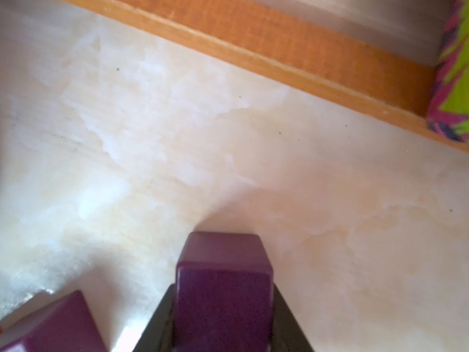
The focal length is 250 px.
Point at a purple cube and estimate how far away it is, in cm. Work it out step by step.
Pixel: (225, 272)
Endpoints: (174, 297), (272, 302)
Size in the image = √((272 − 174)² + (302 − 297)²) = 98 px
Physical size ≈ 3.0 cm
Depth = focal length × physical size ÷ size in the image = 250 × 3.0 ÷ 98 = 7.7 cm
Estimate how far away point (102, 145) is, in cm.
10.5
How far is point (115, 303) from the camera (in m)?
0.10
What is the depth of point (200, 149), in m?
0.10
